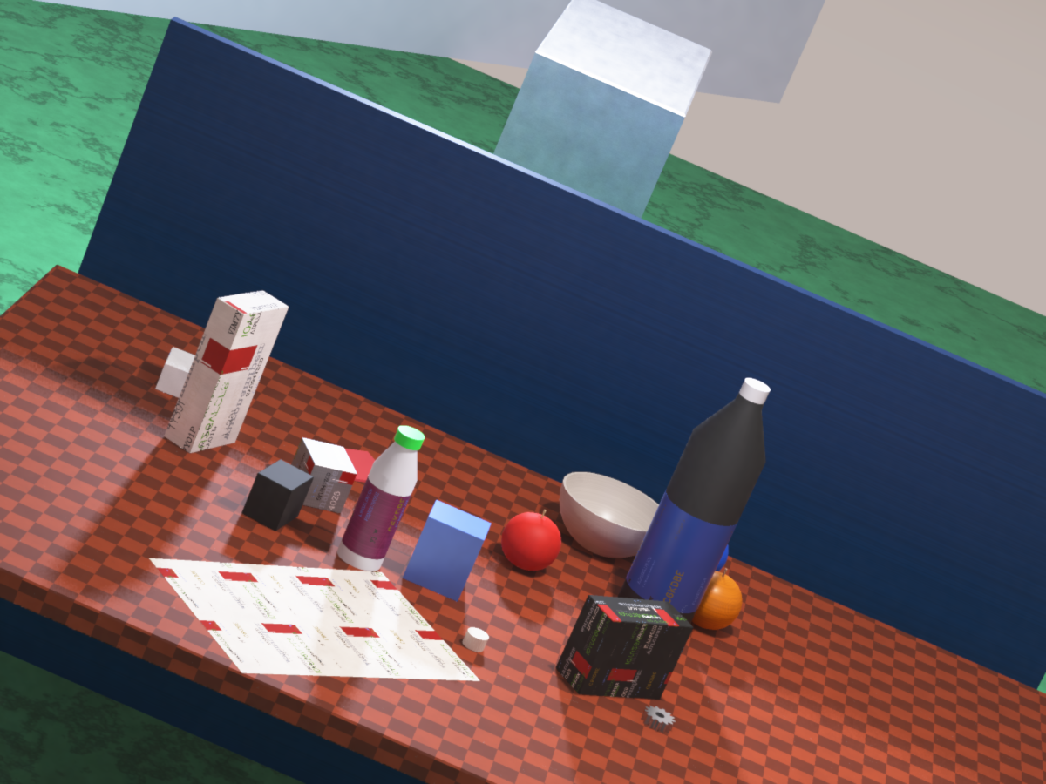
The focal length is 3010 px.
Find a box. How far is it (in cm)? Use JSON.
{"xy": [226, 371], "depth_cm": 332.4}
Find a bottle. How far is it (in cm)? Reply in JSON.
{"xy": [702, 505], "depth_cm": 332.6}
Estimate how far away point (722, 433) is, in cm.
331.2
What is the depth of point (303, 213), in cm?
388.2
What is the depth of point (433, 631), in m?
3.183
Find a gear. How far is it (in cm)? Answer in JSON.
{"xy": [657, 719], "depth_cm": 317.5}
